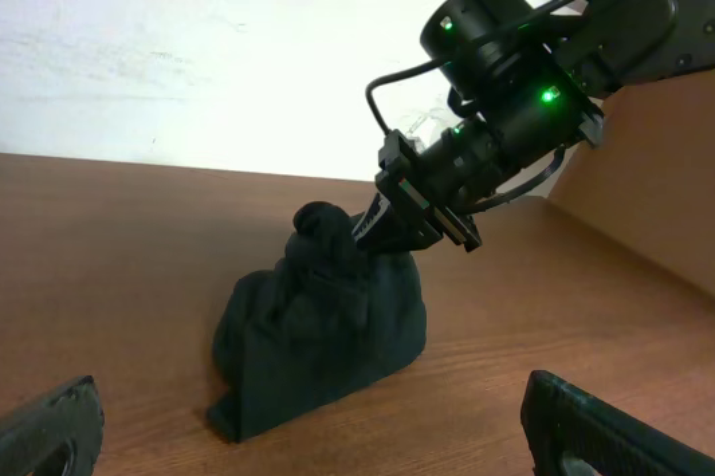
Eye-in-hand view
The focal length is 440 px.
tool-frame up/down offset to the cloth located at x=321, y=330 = 0.14 m down
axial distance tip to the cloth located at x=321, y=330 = 0.21 m
